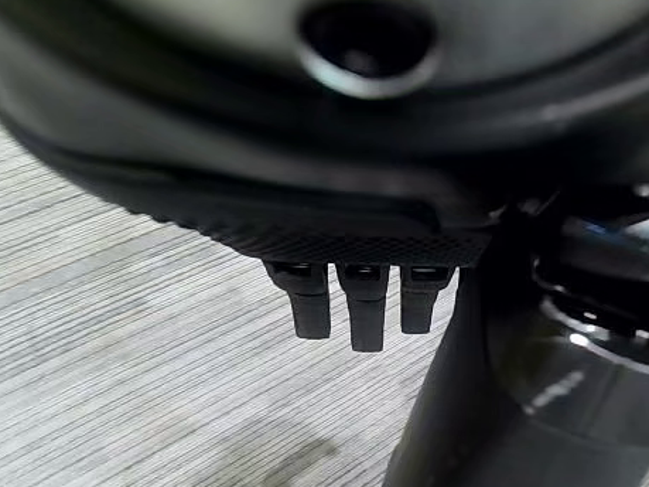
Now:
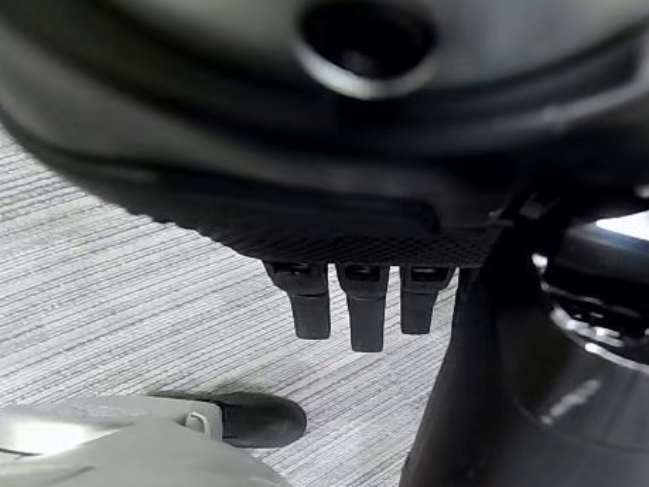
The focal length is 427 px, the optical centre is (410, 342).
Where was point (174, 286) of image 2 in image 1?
[221, 393]
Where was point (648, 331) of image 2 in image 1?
on the gripper
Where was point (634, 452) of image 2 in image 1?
on the gripper
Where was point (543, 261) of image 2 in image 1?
moved
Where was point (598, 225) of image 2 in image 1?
moved
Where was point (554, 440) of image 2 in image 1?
on the gripper
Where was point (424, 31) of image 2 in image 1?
on the gripper
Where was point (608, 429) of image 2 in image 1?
on the gripper
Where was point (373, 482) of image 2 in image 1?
out of view
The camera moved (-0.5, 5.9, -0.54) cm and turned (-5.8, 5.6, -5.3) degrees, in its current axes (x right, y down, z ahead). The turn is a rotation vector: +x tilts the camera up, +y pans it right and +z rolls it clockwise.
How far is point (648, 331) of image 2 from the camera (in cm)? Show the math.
Match in image 1: it moves with the camera, so can't triangulate
Estimated depth ≈ 6.5 cm
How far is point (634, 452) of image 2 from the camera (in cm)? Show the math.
Match in image 1: it moves with the camera, so can't triangulate
Estimated depth ≈ 6.3 cm
